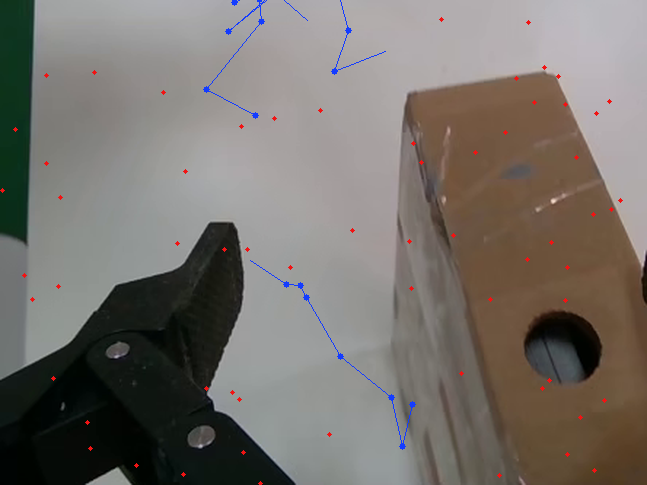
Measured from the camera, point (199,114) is 52 centimetres away.
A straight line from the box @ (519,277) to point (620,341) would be 3 centimetres long.
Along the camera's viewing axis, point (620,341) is 15 centimetres out.
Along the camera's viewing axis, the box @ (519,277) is 16 centimetres out.
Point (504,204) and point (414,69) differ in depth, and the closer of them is point (504,204).
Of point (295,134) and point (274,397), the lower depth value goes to point (274,397).
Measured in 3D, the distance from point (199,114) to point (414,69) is 18 centimetres.
